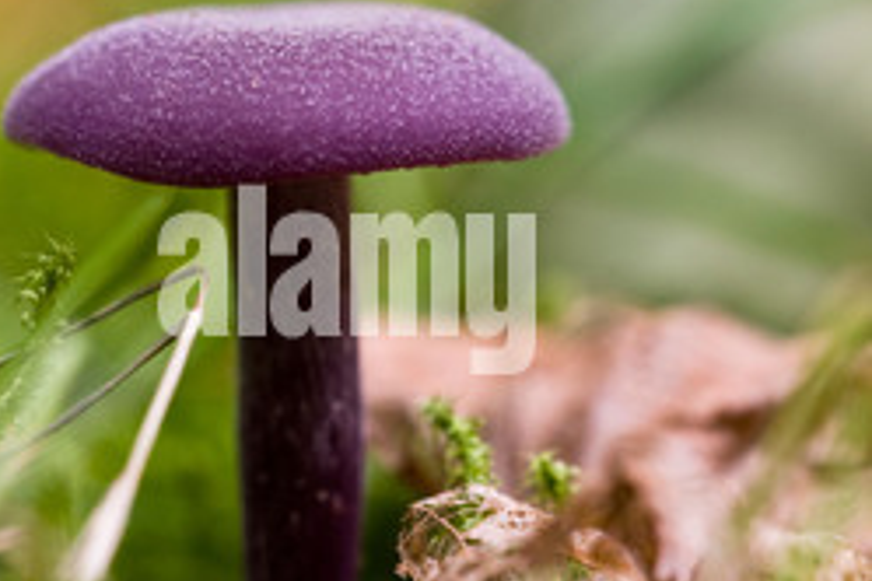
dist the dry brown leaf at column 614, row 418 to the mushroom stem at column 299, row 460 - 40 millimeters
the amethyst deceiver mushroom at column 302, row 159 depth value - 148 millimeters
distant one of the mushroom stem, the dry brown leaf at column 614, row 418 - the dry brown leaf
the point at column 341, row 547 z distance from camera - 175 millimeters
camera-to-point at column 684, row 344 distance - 214 millimeters
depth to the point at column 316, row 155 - 148 millimeters
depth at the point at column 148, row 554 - 188 millimeters
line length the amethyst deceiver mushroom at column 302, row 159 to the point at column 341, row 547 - 37 millimeters
